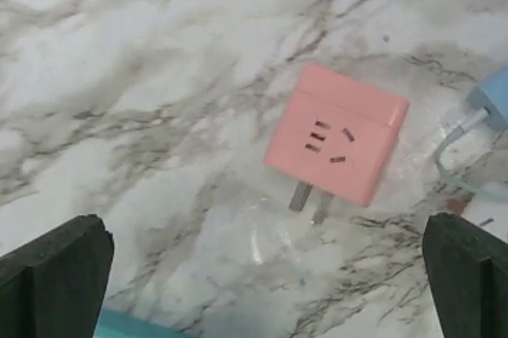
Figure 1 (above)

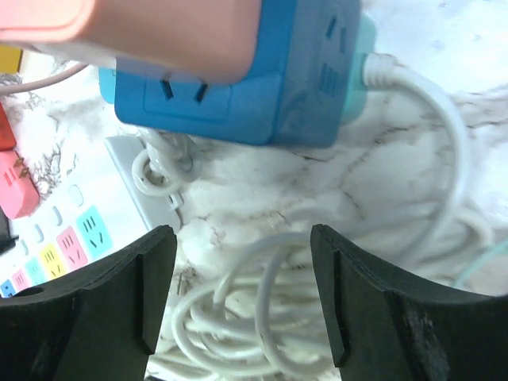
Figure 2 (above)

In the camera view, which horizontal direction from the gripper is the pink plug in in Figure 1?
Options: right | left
right

